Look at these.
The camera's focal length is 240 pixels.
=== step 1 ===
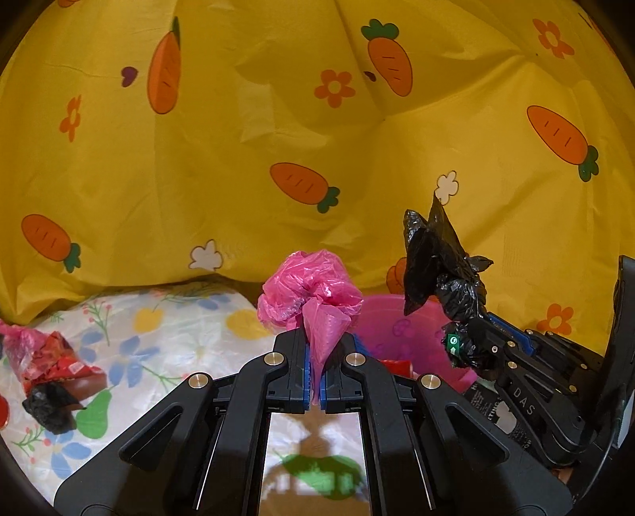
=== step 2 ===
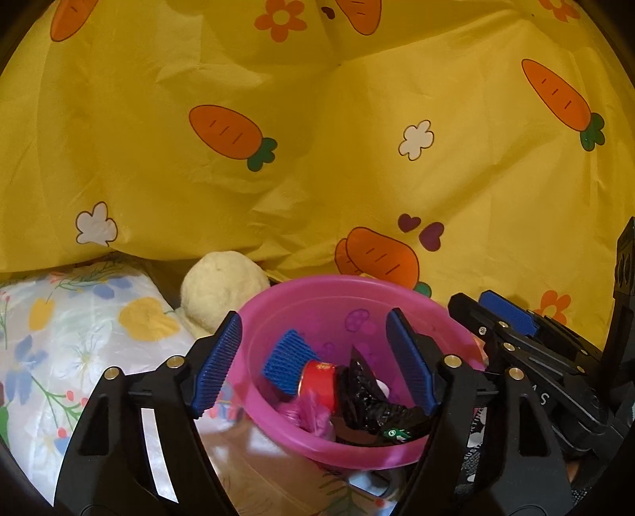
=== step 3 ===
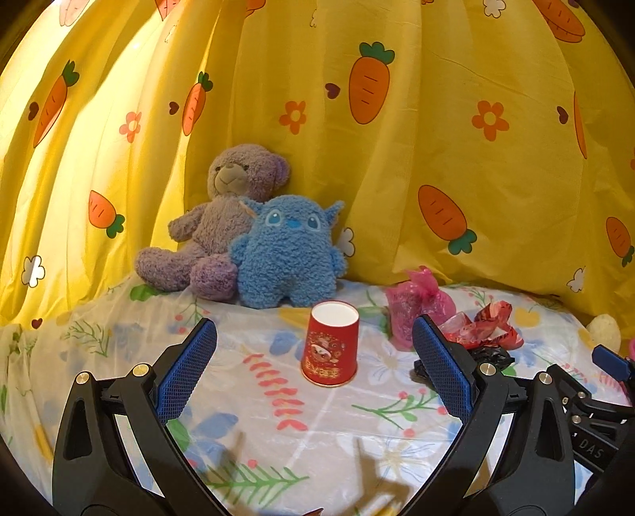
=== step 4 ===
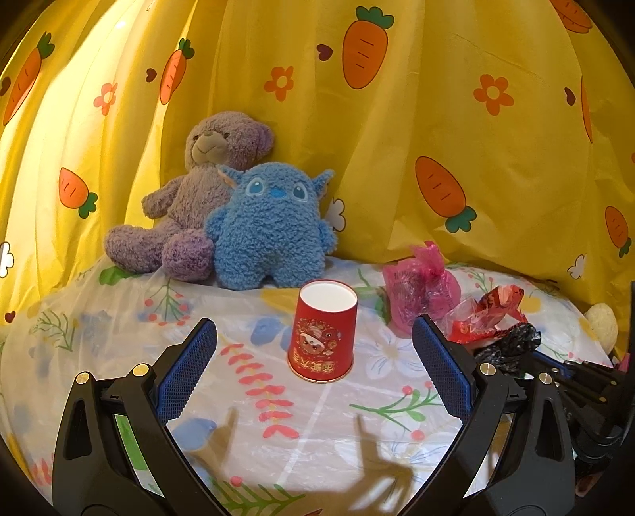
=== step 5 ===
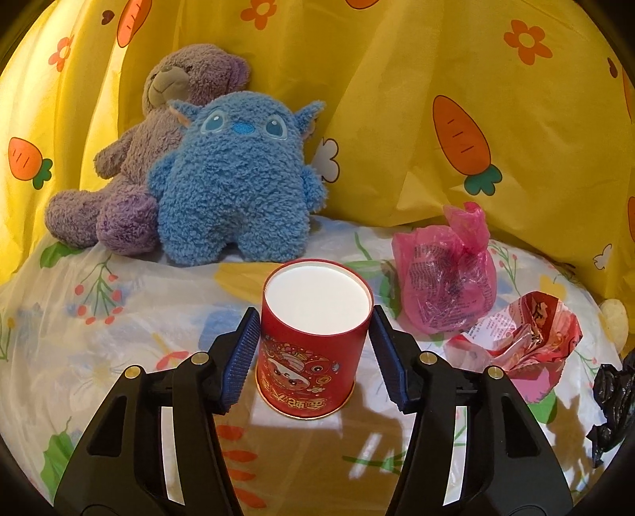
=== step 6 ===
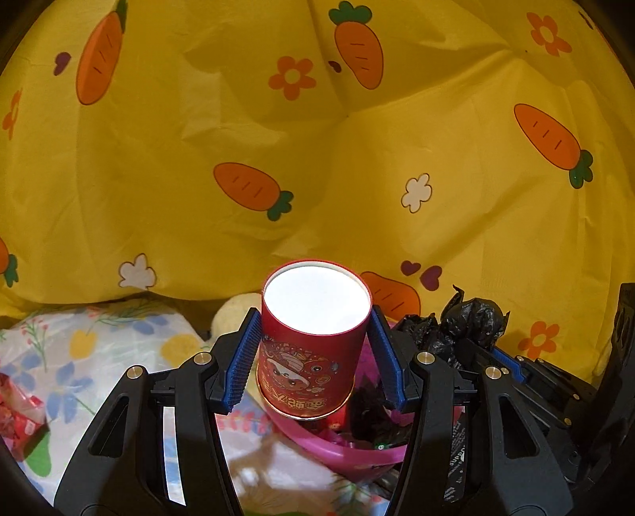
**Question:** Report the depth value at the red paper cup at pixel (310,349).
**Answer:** 9.3 cm or so.

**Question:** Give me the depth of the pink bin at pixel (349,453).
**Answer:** Roughly 14.5 cm from the viewpoint.

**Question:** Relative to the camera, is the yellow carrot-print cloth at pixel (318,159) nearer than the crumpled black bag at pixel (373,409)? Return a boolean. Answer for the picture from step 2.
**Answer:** False

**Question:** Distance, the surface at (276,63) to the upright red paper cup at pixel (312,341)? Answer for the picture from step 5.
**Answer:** 33.1 cm or so.

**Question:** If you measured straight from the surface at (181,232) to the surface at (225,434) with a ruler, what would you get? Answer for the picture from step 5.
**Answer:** Roughly 17.9 cm in a straight line.

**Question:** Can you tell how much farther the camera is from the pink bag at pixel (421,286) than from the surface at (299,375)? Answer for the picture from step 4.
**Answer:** It's 5.0 cm farther away.

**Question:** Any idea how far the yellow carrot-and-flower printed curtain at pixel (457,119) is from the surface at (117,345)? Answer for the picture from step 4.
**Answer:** Just about 61.2 cm.

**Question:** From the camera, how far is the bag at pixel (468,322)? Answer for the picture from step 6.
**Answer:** 14.3 cm, roughly.

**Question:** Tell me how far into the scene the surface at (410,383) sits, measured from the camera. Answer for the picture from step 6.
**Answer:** That's 6.5 cm.

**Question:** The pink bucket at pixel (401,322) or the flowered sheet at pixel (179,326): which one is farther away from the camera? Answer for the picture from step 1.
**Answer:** The pink bucket is deeper.

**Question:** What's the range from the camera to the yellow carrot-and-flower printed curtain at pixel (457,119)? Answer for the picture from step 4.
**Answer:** Roughly 33.3 cm from the viewpoint.

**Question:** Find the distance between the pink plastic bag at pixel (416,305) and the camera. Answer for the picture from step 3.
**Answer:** 30.0 cm from the camera.

